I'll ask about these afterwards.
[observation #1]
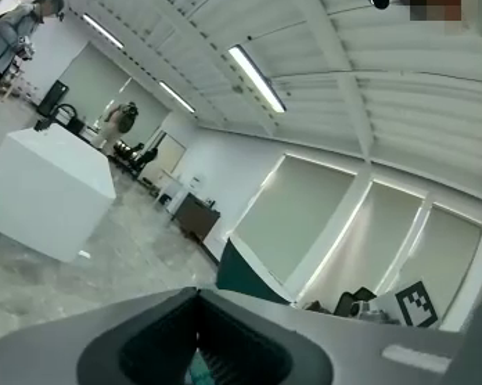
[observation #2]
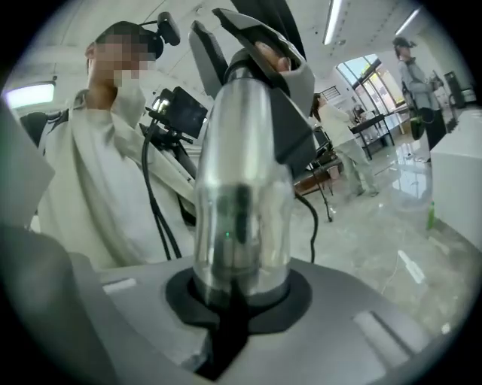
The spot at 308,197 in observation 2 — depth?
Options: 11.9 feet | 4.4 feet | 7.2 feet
7.2 feet
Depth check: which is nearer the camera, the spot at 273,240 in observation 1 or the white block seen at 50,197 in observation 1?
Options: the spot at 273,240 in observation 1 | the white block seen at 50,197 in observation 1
the white block seen at 50,197 in observation 1
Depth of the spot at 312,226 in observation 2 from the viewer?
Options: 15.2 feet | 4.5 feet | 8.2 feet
4.5 feet
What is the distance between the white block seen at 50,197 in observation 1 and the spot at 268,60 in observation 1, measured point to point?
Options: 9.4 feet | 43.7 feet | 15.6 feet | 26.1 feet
9.4 feet
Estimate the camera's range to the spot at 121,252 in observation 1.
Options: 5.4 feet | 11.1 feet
5.4 feet
